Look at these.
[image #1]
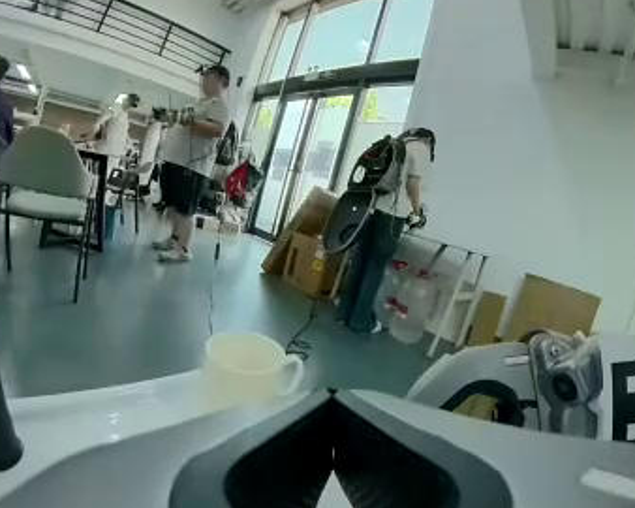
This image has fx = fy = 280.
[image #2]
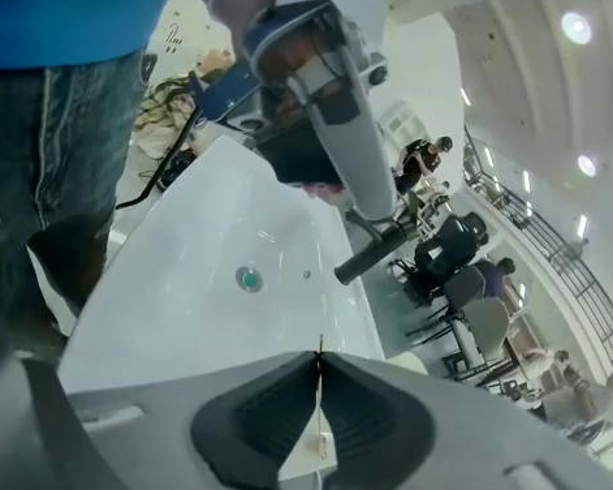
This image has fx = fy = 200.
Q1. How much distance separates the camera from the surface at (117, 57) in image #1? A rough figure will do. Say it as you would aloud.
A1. twelve feet

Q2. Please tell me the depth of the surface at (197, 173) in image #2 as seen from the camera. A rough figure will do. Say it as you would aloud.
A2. one foot

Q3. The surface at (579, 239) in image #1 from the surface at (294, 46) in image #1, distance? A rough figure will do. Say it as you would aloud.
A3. seventeen feet

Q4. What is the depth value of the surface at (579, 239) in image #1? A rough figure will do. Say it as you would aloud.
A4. five feet

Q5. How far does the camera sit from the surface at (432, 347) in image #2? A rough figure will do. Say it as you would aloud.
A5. six feet

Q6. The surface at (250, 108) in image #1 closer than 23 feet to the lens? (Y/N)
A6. Y

